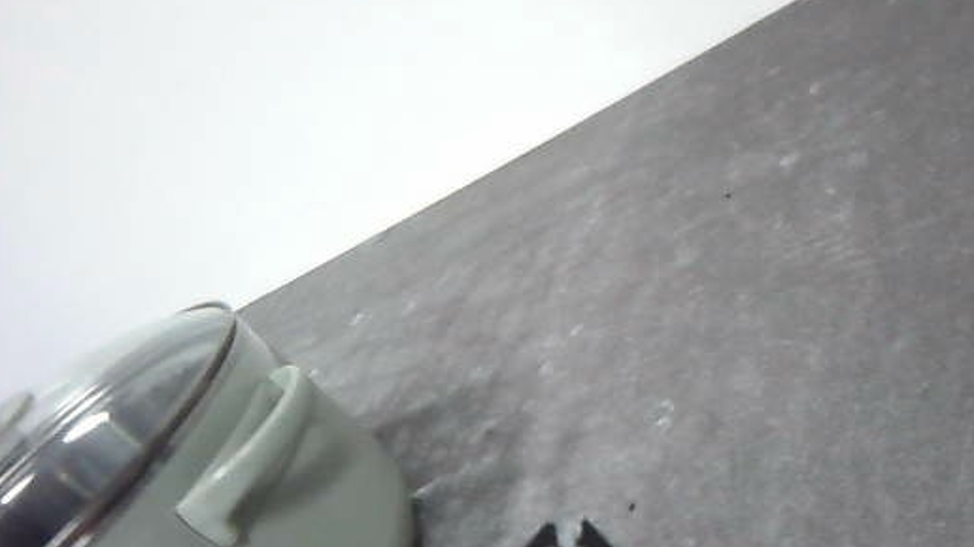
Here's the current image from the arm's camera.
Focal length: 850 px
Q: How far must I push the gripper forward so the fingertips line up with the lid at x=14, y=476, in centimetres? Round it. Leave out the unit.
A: 23
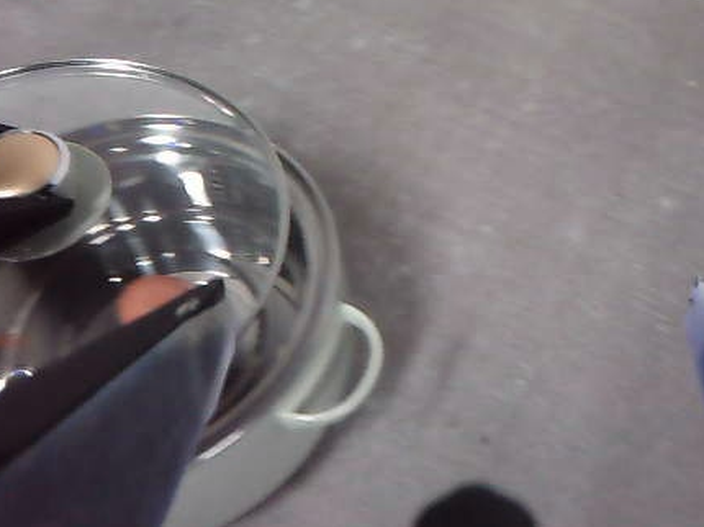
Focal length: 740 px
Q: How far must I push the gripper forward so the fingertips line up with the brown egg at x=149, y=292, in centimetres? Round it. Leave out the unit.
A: 28
